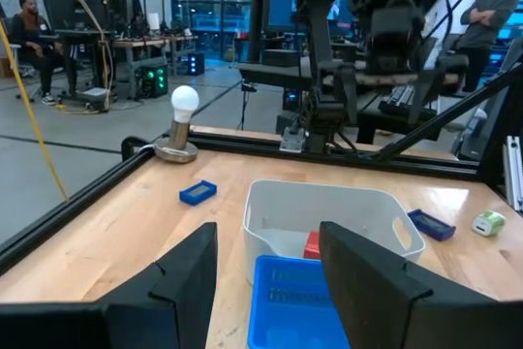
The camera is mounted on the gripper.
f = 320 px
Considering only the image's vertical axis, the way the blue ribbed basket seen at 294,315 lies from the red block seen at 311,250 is down.
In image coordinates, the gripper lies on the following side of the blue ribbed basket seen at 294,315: left.
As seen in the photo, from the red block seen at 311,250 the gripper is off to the left.
